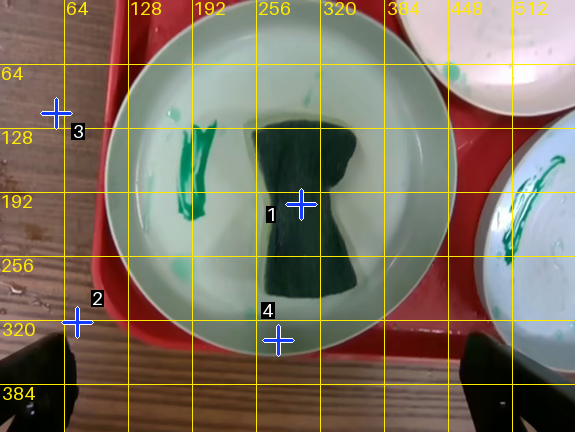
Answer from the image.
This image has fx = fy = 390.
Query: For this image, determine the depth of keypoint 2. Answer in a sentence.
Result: It's about 21.2 cm away.
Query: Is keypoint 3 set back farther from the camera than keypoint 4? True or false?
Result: false
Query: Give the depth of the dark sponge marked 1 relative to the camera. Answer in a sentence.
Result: The depth is 19.7 cm.
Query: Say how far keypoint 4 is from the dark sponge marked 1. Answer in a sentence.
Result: It comes to 8.2 cm.
